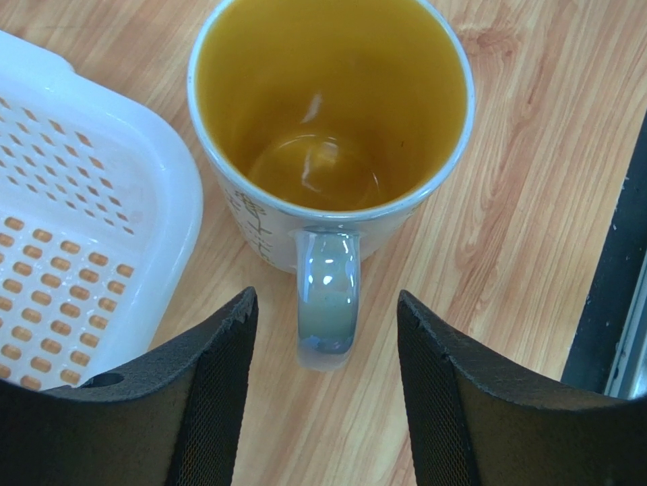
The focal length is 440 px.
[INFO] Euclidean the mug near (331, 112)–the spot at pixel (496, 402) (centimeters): 16.5
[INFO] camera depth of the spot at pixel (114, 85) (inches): 10.0
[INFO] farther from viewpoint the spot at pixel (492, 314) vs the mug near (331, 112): spot at pixel (492, 314)
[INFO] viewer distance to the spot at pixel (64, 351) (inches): 8.5
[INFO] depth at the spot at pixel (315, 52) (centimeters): 16.5
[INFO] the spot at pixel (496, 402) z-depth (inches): 2.4
